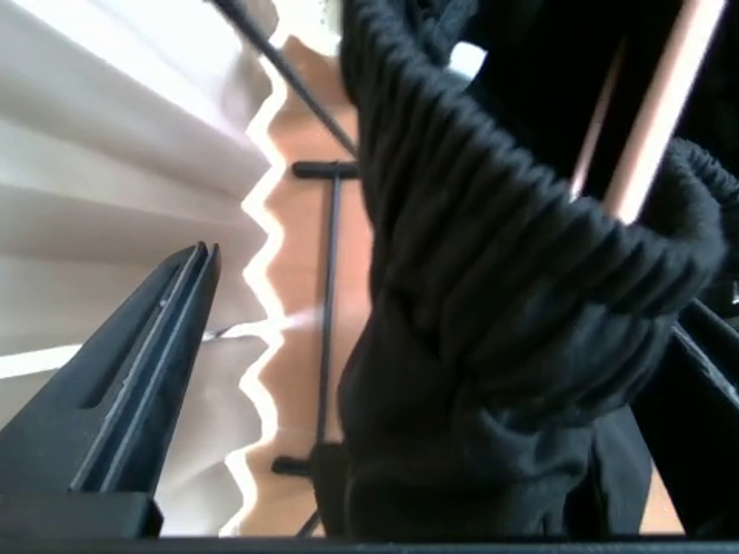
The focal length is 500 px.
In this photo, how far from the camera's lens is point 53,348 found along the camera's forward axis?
631 millimetres

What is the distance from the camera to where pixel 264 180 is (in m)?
1.30

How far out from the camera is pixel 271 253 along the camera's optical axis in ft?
4.34

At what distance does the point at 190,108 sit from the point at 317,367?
683mm

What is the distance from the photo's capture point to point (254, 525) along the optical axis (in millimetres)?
1292

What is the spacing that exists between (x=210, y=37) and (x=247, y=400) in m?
0.84

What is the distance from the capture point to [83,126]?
0.73 metres

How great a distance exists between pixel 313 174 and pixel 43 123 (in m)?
0.69

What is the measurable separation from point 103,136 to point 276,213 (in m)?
0.57

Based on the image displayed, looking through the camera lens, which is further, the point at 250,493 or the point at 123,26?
the point at 250,493

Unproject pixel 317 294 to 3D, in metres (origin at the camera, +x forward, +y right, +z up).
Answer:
(1.287, -0.131, -0.045)

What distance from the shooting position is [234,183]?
1.23 m

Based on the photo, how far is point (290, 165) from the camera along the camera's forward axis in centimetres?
130.5

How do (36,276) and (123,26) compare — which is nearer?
(36,276)

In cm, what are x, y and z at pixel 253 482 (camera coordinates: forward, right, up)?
(130.6, -30.5, -54.2)

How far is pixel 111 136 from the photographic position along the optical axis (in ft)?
2.60

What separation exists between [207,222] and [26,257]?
35.8 cm

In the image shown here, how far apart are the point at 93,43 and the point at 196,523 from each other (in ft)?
3.13

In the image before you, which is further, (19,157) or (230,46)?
(230,46)

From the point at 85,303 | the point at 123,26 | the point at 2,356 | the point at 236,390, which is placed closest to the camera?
the point at 2,356

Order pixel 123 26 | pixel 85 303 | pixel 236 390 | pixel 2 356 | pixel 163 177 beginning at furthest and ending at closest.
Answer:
1. pixel 236 390
2. pixel 163 177
3. pixel 123 26
4. pixel 85 303
5. pixel 2 356

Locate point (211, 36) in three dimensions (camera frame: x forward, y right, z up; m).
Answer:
(1.007, -0.320, 0.492)

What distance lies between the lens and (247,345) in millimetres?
1207
